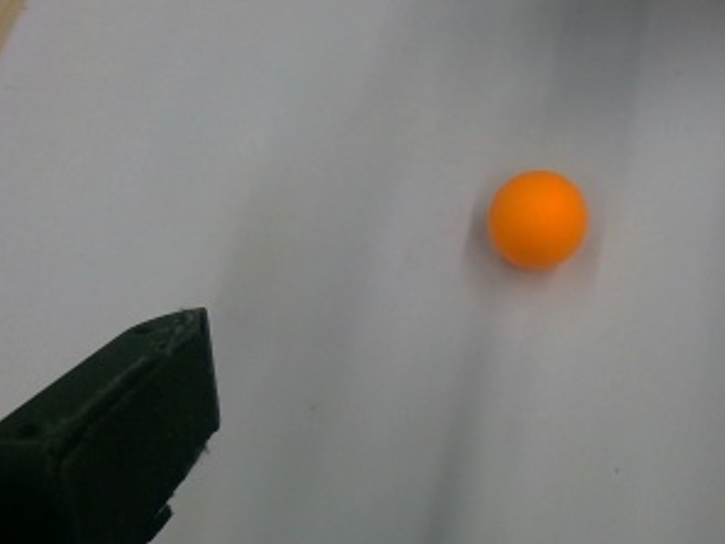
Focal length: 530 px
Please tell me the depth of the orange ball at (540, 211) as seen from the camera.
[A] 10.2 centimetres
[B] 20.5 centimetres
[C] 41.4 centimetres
B

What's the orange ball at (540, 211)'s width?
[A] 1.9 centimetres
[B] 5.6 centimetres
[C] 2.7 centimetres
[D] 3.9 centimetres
D

